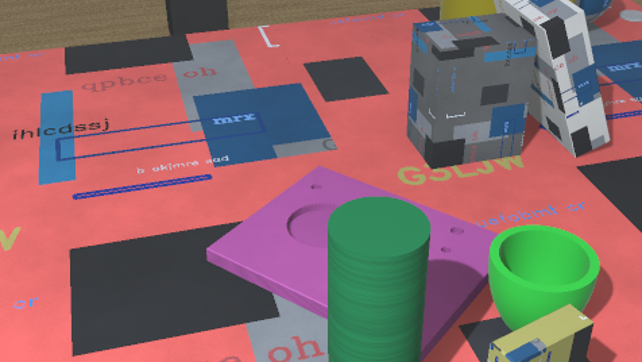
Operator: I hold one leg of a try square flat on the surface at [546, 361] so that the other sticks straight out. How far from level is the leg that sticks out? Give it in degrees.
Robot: 0
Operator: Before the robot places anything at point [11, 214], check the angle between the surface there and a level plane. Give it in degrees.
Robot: 0
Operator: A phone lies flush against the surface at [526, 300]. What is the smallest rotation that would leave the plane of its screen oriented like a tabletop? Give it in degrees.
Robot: 86
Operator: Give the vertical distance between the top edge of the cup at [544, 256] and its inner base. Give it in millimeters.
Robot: 34
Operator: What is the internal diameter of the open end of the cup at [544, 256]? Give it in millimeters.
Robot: 40
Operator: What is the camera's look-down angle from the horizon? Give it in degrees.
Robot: 33
